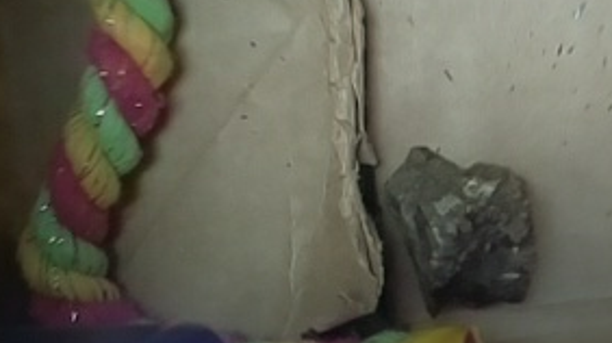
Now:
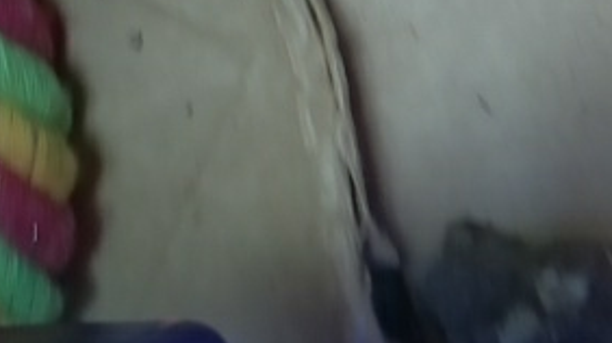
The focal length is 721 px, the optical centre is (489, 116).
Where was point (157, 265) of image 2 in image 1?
[207, 148]
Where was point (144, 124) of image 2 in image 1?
[219, 50]
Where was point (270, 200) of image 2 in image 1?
[295, 115]
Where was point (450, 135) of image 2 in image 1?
[423, 93]
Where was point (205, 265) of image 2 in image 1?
[241, 153]
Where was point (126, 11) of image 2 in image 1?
out of view
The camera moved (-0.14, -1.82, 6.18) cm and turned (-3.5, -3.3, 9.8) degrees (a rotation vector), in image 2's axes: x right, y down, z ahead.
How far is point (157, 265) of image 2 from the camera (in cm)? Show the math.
Same point in image 1: (207, 148)
Lens distortion: too large to triangulate
Depth by eye ≈ 12.5 cm
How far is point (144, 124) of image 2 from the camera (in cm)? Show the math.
Same point in image 1: (219, 50)
Lens distortion: small
Corrected for the turn = (219, 50) rotated by (3.5, 3.3, -9.8) degrees = (253, 50)
Shift in x = 253 - 144 = 109 px
Pixels from centre = 253 - 489 = -236 px
Depth = (focal length × move right - pixels from centre × move ahead) / shift = (721 × (-0.14) - (-236) × 6.18) / 109 = (-100.94 - (-1458.48)) / 109 = 1357.54 / 109 = 12.5 cm
